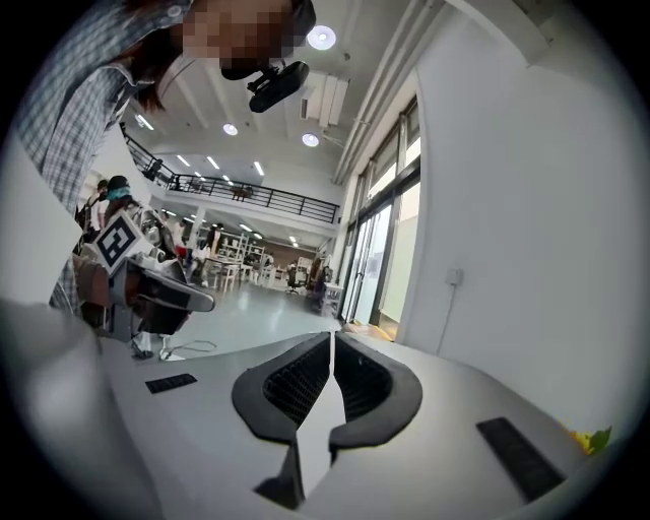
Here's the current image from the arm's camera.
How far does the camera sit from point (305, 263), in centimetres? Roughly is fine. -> about 498 centimetres
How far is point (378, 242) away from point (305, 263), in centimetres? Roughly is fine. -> about 299 centimetres
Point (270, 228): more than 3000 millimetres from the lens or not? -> yes
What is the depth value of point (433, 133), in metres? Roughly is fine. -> about 0.99 metres
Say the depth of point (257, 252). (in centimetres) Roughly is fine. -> about 489 centimetres
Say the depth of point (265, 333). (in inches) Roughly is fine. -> about 81 inches
